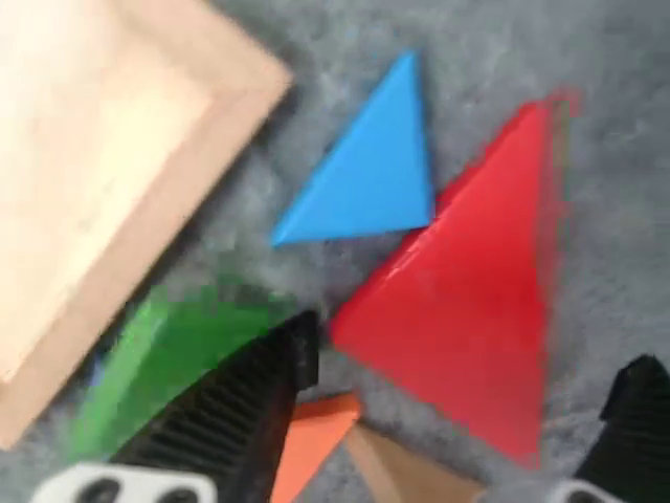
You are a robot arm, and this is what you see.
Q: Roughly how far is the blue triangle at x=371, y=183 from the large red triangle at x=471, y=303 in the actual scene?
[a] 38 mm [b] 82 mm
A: a
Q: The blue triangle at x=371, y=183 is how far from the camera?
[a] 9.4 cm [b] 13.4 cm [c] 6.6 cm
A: a
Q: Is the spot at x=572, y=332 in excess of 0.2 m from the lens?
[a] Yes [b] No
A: b
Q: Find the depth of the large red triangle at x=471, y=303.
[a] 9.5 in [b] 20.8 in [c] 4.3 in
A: c
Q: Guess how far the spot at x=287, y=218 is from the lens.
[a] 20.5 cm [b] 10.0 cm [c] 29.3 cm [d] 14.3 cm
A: b
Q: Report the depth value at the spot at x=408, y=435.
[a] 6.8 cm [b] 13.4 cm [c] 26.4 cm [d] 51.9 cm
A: b
